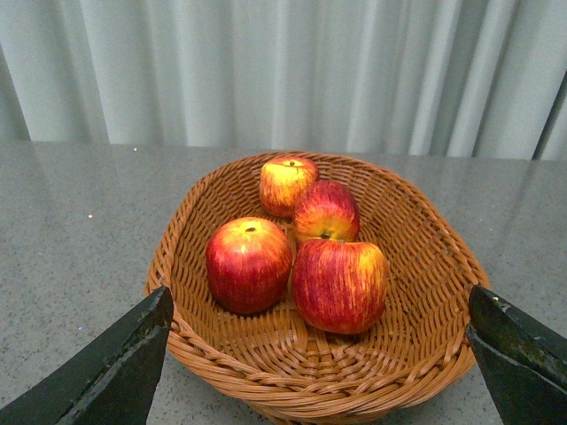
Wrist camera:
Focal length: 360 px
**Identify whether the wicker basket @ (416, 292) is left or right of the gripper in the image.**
right

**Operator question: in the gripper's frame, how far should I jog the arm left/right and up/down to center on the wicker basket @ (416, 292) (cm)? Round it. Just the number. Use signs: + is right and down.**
[10, 13]

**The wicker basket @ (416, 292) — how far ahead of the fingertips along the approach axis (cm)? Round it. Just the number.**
14

